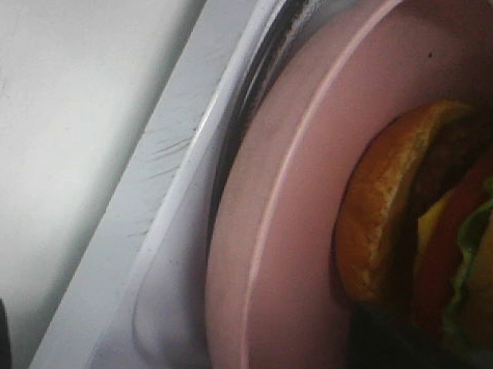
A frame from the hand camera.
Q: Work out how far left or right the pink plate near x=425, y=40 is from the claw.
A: Right: 109 mm
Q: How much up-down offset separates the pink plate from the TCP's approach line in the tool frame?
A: Up: 57 mm
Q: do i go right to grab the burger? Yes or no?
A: Yes
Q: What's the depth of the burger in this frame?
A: Approximately 207 mm
